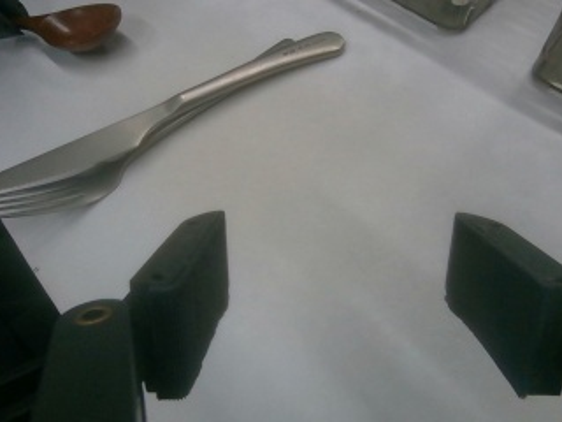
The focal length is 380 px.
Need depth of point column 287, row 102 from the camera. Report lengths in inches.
Approximately 8.9 in.
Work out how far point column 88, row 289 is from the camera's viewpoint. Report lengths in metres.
0.198 m, roughly.
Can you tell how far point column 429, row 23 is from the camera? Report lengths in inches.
The camera is 9.1 in from point column 429, row 23.
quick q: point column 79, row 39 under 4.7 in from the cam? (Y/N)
N
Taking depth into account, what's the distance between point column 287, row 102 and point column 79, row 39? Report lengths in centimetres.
Just about 14.9 cm.
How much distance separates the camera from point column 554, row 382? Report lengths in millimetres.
Approximately 68 mm.
